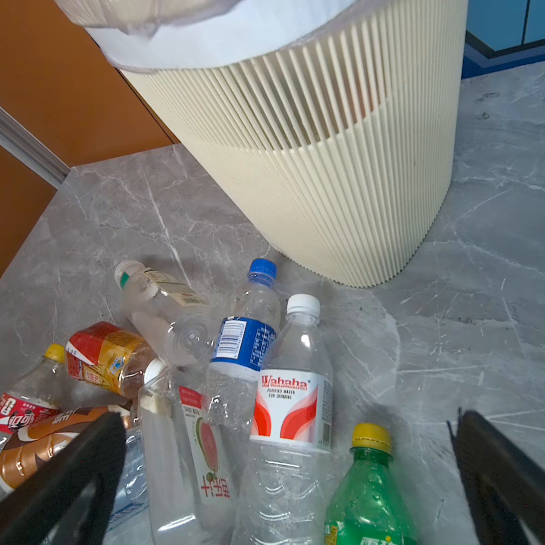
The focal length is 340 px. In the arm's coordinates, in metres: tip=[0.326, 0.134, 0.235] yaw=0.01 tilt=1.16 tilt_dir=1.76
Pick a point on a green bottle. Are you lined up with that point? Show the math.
Green bottle: at (370, 495)
Spot straight below the gripper: (389, 477)
Offset right in the image: about -0.013 m
Offset up in the image: about -0.010 m
Image right, in the arm's axes = (cos(yaw), sin(yaw)) = (cos(0.01), sin(0.01)) = (1.000, 0.010)
Image up, in the arm's axes = (-sin(yaw), cos(yaw)) = (-0.010, 1.000)
Move = offset right * image right + offset up * image up = -0.013 * (1.000, 0.010) + (-0.010) * (-0.010, 1.000) = (-0.013, -0.010) m
New position = tip + move = (0.326, 0.134) + (-0.013, -0.010) = (0.313, 0.124) m
Length of the move = sqrt((-0.013)^2 + (-0.010)^2) = 0.016 m
Lined up (within 0.02 m)? 0.016 < 0.02, so yes
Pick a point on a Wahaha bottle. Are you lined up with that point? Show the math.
Wahaha bottle: at (290, 402)
Spot straight below the gripper: (389, 477)
Offset right in the image: about -0.063 m
Offset up in the image: about 0.047 m
Image right, in the arm's axes = (cos(yaw), sin(yaw)) = (cos(0.01), sin(0.01)) = (1.000, 0.010)
Image up, in the arm's axes = (-sin(yaw), cos(yaw)) = (-0.010, 1.000)
Move = offset right * image right + offset up * image up = -0.063 * (1.000, 0.010) + 0.047 * (-0.010, 1.000) = (-0.063, 0.046) m
New position = tip + move = (0.326, 0.134) + (-0.063, 0.046) = (0.263, 0.180) m
Length of the move = sqrt((-0.063)^2 + 0.046^2) = 0.078 m
Lined up (within 0.02 m)? 0.078 >= 0.02, so no
